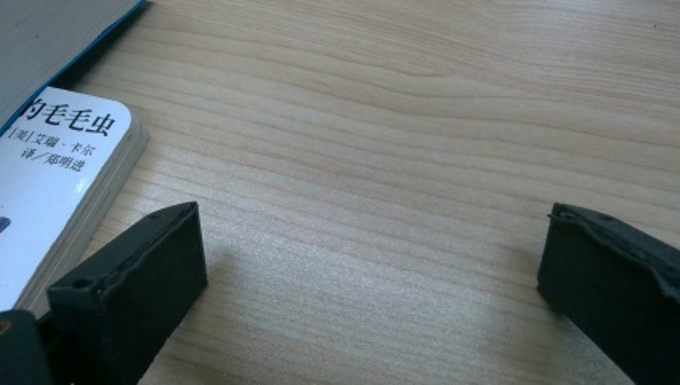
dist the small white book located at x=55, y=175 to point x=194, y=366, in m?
Roughly 0.066 m

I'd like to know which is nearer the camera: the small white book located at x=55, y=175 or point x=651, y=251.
Point x=651, y=251

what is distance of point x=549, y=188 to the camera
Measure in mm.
Roughly 107 mm

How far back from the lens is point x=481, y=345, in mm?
Roughly 88 mm

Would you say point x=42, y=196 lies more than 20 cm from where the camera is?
No

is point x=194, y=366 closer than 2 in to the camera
No

